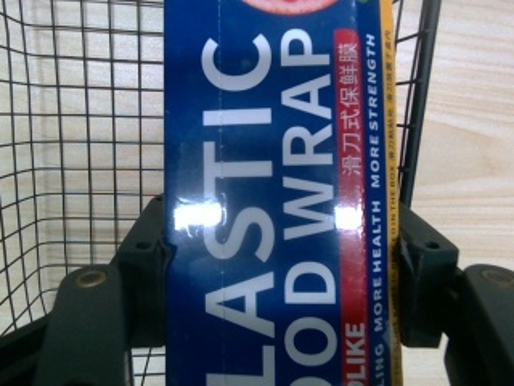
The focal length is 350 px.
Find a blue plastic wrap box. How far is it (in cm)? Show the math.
Position in the image: (273, 185)
Opposite edges: (164, 193), (397, 193)
Span in pixels = 397 − 164 = 233 px
True span ≈ 5.1 cm
Distance = focal length × true span ÷ span in pixels = 350 × 5.1 ÷ 233 = 7.7 cm
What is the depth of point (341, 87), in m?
0.073
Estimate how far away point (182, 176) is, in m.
0.076
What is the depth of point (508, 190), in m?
0.196
